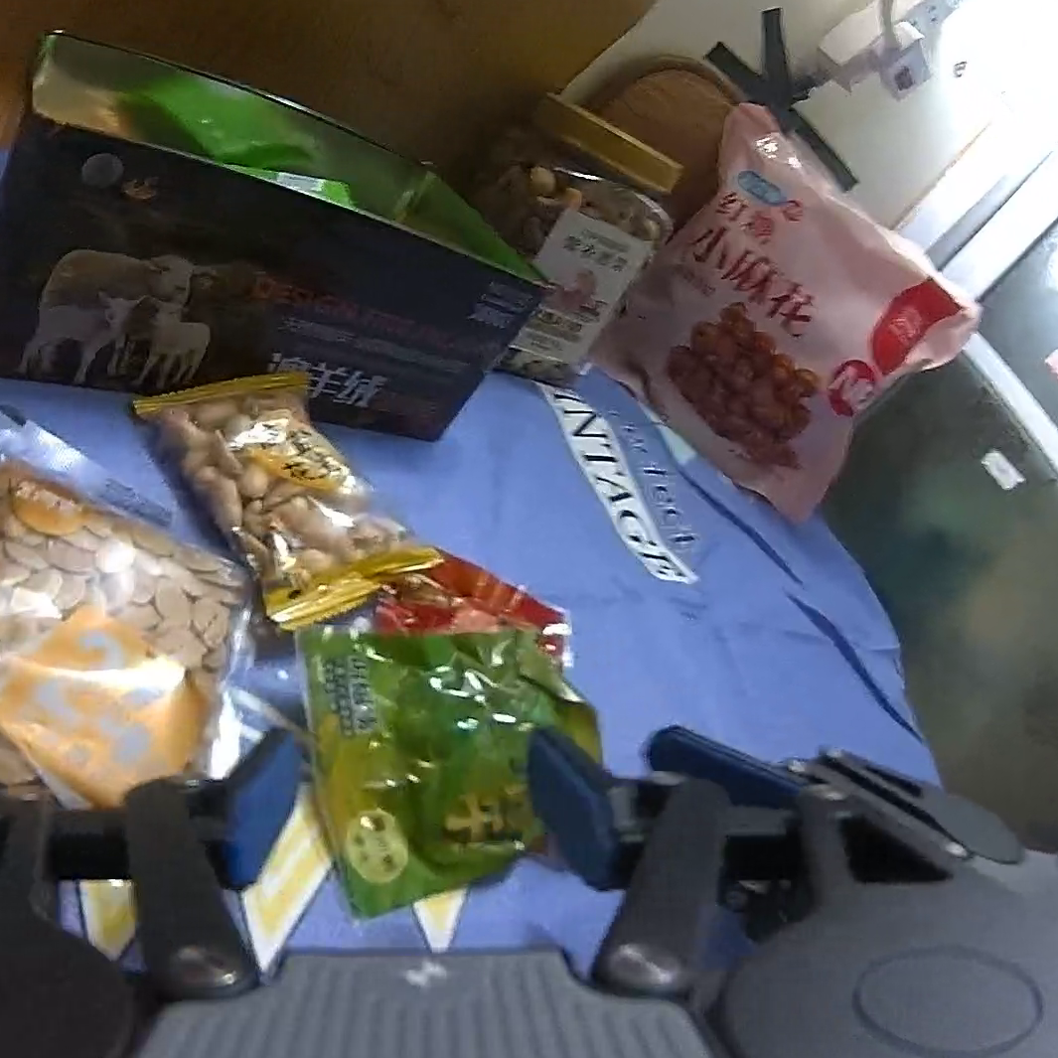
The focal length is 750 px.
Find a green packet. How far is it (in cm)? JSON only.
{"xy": [418, 720], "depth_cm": 17.5}
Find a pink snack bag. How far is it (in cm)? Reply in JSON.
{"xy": [778, 317], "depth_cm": 43.5}
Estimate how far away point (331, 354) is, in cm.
25.2
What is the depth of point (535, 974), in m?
0.060
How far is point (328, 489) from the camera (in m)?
0.219
